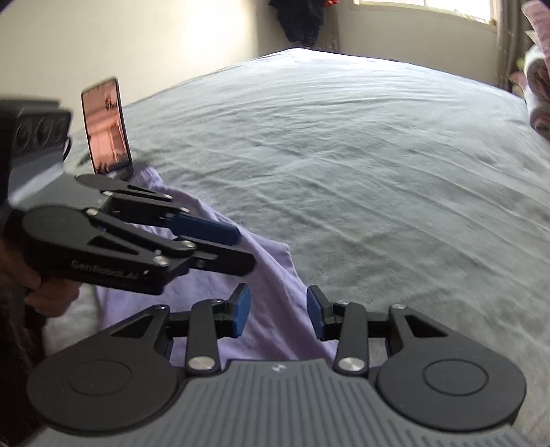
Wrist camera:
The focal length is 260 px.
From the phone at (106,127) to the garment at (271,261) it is 36.4cm.
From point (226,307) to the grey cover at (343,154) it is 31.8cm.
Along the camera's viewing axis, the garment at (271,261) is 20.9cm out.
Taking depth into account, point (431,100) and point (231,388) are 77.4cm apart.
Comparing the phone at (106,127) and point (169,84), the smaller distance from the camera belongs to the phone at (106,127).
